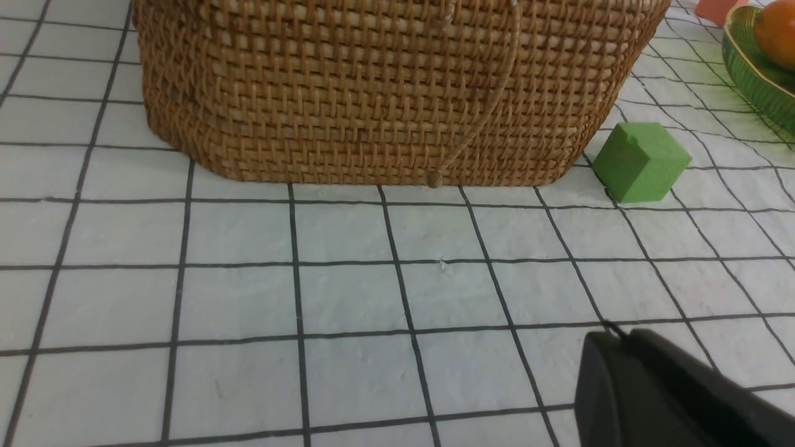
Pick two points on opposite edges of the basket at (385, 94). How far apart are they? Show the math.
Actual size ≈ 25.5 cm
Edge pixels: (142, 93), (618, 93)
Apparent size = 618 − 142 = 476 px
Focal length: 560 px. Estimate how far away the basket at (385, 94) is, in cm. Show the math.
Depth = focal length × actual size / apparent size = 560 × 25.5 / 476 = 30.0 cm
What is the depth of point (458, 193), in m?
0.337
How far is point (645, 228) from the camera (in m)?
0.353
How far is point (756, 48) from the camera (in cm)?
54.2
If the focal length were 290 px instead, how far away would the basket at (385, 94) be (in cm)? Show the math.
Depth = focal length × actual size / apparent size = 290 × 25.5 / 476 = 15.5 cm
